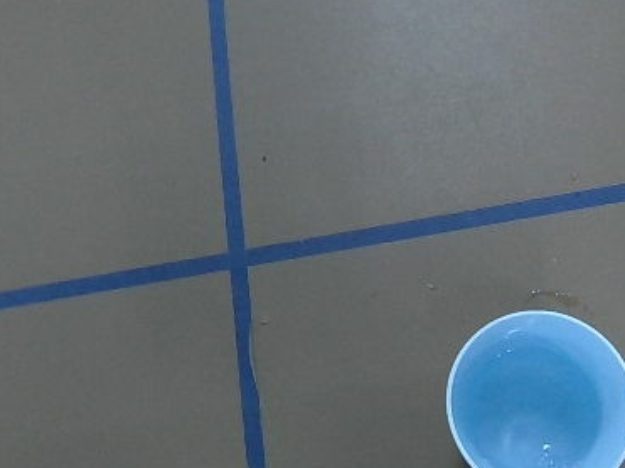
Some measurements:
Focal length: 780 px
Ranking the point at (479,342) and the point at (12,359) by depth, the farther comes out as the point at (12,359).
